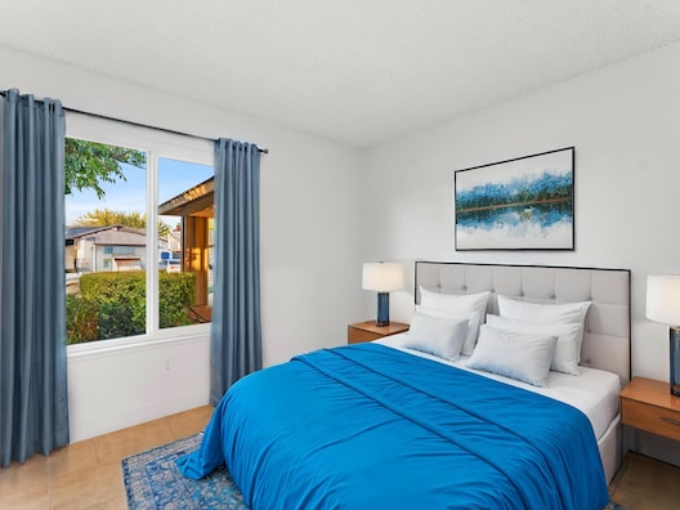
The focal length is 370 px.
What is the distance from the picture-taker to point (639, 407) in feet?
6.61

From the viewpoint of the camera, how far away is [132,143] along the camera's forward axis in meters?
2.98

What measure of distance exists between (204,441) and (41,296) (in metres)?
1.43

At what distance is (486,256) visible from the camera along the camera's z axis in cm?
325

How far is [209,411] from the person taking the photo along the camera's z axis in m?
3.24

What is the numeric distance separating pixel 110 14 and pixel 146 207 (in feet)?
4.61

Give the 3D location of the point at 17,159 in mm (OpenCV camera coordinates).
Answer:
(-2026, -605, 2423)

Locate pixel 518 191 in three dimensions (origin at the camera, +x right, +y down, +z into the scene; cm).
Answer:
(147, -52, 301)

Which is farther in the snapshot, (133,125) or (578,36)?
(133,125)

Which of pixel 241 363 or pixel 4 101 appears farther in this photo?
pixel 241 363

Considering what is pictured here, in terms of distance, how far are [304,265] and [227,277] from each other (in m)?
0.93

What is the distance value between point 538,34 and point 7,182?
338 centimetres

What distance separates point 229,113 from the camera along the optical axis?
11.3 feet

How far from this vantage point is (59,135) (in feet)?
8.48

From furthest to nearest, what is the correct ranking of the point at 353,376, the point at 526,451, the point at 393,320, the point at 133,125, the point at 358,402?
the point at 393,320 > the point at 133,125 > the point at 353,376 > the point at 358,402 > the point at 526,451

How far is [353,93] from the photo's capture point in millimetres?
3062

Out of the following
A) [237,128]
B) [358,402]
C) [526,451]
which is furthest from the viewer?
[237,128]

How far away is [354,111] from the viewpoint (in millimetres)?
3426

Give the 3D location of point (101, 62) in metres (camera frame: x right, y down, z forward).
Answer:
(-1.65, -1.34, 2.64)

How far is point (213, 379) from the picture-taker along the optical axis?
10.8 feet

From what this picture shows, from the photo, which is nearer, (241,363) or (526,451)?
(526,451)

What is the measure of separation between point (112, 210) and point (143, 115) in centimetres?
79

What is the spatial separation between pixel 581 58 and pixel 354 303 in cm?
311
